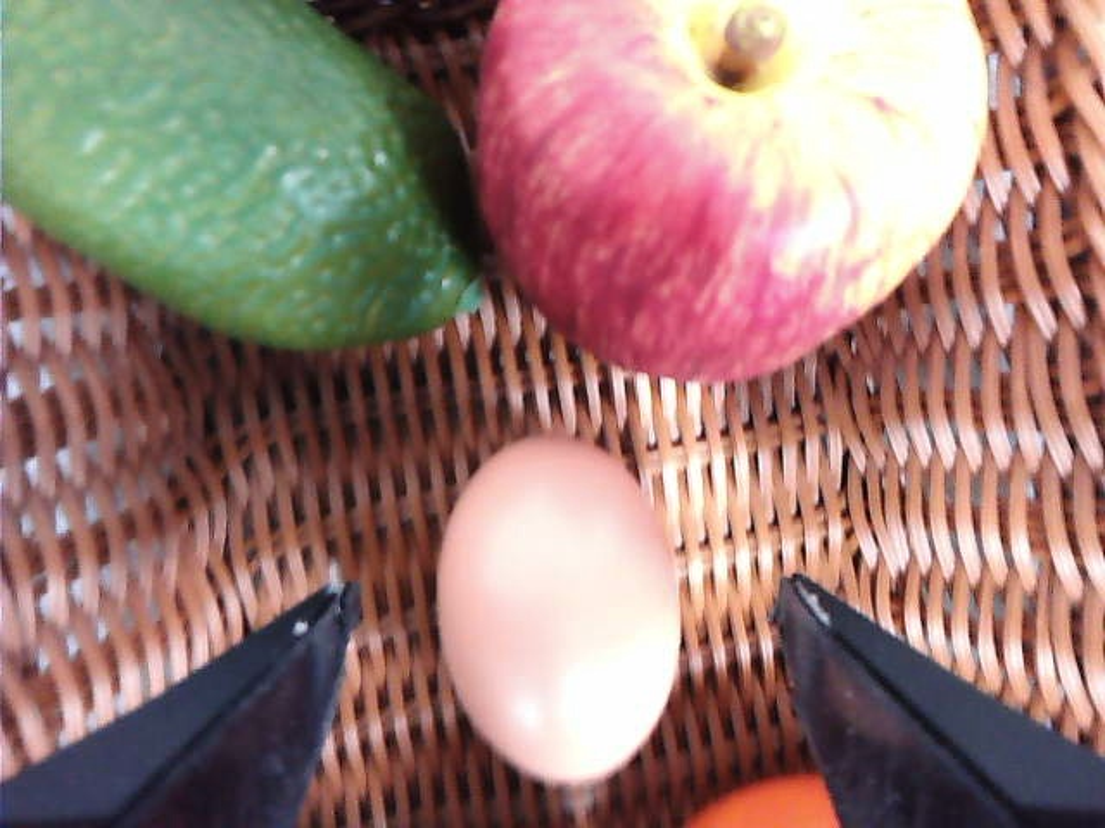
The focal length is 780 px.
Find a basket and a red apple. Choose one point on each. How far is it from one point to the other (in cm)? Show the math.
Basket: pixel (197, 475), depth ≈ 15.4 cm
Red apple: pixel (715, 176), depth ≈ 8.8 cm
Gap across the image ≈ 9.7 cm
Depth gap = 15.4 - 8.8 = 6.6 cm
Straight-line distance = sqrt(gap across the image^2 + depth gap^2) = sqrt(9.7^2 + 6.6^2) = 11.7 cm
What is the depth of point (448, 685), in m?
0.16
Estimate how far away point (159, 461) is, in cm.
14.7
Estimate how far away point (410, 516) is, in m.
0.16
